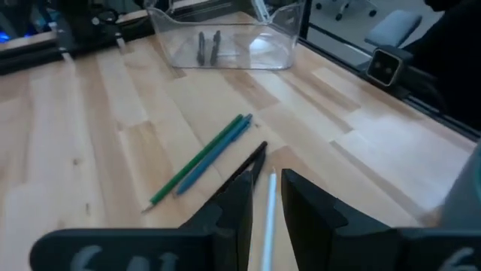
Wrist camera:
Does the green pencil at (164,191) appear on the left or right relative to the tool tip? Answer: left
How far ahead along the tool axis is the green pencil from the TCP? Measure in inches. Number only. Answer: 5.0
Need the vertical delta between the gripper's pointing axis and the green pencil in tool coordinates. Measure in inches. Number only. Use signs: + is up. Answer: -3.4
